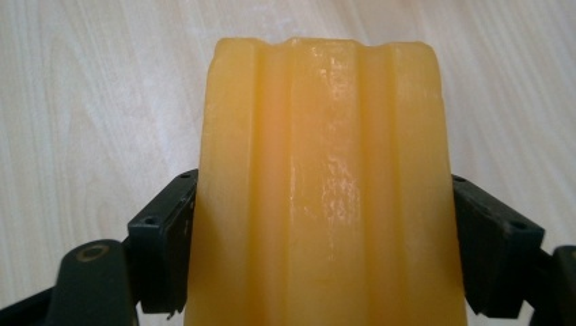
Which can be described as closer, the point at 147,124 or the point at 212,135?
the point at 212,135

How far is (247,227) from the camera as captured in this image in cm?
7.5

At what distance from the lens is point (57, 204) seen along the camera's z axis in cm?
14.8

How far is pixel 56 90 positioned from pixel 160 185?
0.079 m

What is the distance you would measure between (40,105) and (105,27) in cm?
5.5

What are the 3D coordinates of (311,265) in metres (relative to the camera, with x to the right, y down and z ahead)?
(0.006, 0.025, 0.072)

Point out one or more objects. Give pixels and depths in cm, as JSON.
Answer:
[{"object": "orange block", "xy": [326, 197], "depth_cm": 7.5}]

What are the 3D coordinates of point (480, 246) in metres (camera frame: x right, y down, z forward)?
(0.045, 0.020, 0.069)

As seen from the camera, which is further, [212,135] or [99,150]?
[99,150]

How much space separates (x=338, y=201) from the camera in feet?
0.246

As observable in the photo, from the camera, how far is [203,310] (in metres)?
0.072

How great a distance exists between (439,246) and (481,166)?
0.330 ft

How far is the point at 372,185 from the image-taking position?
77mm

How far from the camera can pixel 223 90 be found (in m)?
0.082

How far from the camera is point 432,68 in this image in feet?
0.283

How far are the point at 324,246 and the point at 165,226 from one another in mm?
37

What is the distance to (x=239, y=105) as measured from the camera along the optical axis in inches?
3.20
